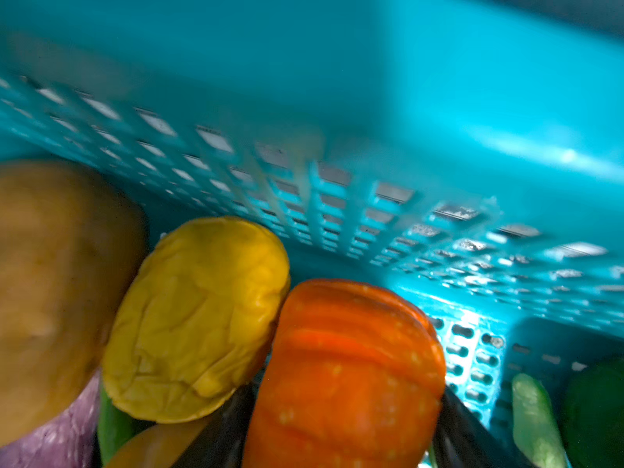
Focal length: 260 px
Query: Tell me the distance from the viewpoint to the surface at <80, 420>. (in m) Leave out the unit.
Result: 0.124
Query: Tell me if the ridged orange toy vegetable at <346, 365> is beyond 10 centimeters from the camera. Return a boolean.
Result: False
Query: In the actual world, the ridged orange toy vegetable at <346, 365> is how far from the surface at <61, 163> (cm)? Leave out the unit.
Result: 11.0
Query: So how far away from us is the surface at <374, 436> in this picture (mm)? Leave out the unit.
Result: 66
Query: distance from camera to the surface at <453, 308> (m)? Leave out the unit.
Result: 0.122
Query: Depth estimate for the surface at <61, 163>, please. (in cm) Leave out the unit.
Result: 9.6
